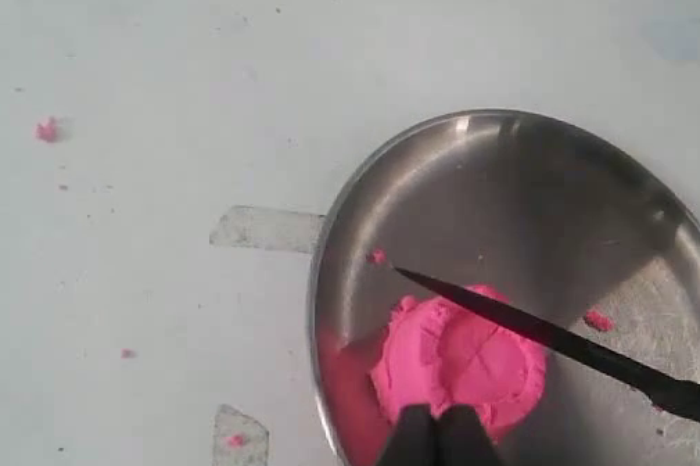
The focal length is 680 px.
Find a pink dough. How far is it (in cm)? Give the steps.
Position in the image: (448, 358)
Opposite edges: (383, 347), (534, 405)
Size in pixels = √((534 − 383)² + (405 − 347)²) = 162 px
Real size ≈ 6.9 cm
Distance = focal length × real size / size in pixels = 680 × 6.9 / 162 = 29.0 cm
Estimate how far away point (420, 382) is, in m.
0.273
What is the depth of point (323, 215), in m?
0.319
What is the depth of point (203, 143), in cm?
30.9
